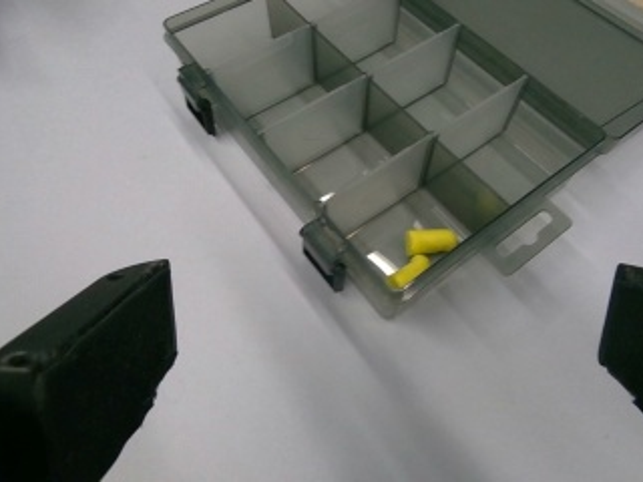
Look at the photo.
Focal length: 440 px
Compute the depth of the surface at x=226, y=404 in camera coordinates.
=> The camera is 18.7 cm from the surface at x=226, y=404.
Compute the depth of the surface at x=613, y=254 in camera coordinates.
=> The camera is 20.9 cm from the surface at x=613, y=254.
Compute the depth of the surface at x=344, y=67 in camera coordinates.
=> The camera is 22.7 cm from the surface at x=344, y=67.
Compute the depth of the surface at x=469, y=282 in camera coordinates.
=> The camera is 20.6 cm from the surface at x=469, y=282.
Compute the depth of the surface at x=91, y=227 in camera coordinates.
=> The camera is 23.2 cm from the surface at x=91, y=227.
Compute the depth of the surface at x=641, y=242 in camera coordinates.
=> The camera is 21.1 cm from the surface at x=641, y=242.
